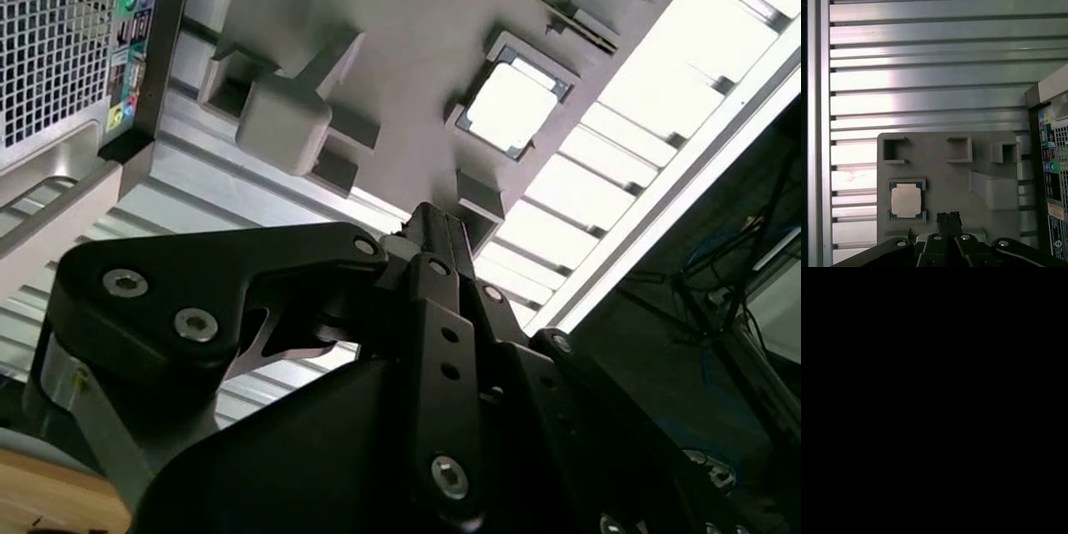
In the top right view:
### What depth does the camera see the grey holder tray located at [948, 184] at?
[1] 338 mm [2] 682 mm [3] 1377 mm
[1]

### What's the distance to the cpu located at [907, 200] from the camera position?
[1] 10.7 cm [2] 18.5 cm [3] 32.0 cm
[3]

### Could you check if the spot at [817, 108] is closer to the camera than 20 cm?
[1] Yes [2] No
[2]

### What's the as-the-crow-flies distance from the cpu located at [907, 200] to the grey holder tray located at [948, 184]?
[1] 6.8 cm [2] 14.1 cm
[1]

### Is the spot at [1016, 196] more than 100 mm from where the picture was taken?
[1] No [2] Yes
[2]

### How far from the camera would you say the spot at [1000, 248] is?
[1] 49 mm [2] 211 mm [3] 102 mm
[3]

